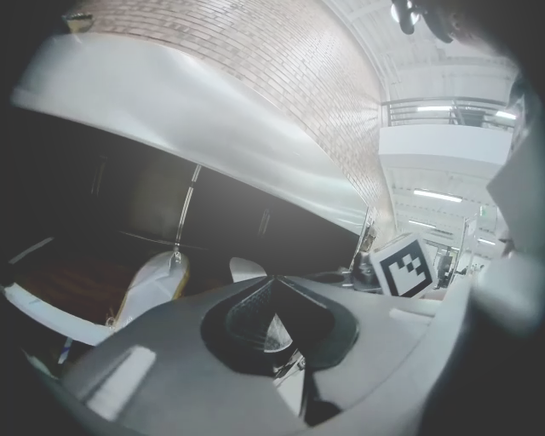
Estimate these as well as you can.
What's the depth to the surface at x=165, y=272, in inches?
7.8 inches

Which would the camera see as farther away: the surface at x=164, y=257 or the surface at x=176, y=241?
The surface at x=176, y=241

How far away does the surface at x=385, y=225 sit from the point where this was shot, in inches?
74.0 inches

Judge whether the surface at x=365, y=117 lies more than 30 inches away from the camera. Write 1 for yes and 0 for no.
1

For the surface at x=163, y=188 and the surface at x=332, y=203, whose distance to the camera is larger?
The surface at x=163, y=188

